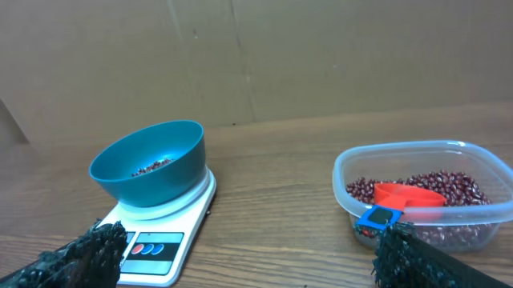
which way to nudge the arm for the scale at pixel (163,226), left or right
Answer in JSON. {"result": "left"}
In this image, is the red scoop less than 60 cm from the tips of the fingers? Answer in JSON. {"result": true}
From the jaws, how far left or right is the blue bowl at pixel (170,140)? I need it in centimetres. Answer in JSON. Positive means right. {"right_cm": -15.2}
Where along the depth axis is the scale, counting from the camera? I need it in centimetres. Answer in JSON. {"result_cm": 34.6}
